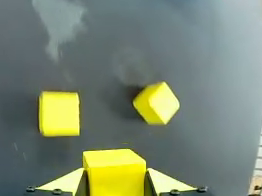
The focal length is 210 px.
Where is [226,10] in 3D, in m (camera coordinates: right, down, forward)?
(0.189, -0.168, 0.356)

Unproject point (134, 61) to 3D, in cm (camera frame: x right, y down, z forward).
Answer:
(0.4, -4.1, 23.3)

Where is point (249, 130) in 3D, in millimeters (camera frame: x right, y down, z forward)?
(227, 63, 353)

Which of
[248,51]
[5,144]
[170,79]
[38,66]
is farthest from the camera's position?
[248,51]

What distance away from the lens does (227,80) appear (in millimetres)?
324

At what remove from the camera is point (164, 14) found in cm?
26.7

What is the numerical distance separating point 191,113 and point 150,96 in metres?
0.091

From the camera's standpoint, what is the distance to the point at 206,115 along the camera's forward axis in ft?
0.942

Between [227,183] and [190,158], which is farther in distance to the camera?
[227,183]

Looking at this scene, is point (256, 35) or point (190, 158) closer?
point (190, 158)

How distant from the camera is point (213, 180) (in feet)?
0.944

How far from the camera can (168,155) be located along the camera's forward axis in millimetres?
246

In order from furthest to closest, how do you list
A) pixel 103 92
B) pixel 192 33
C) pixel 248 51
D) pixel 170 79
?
1. pixel 248 51
2. pixel 192 33
3. pixel 170 79
4. pixel 103 92

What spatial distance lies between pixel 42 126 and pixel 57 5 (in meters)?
0.126

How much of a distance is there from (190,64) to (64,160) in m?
0.202

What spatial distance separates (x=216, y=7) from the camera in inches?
13.31

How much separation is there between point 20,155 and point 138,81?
0.144m

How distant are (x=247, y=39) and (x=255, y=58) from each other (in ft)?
0.150

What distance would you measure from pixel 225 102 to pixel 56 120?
0.263m

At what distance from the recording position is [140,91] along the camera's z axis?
23.3 centimetres

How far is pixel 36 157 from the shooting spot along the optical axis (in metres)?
0.170

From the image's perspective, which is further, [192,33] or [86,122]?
[192,33]

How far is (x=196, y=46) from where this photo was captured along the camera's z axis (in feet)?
0.955
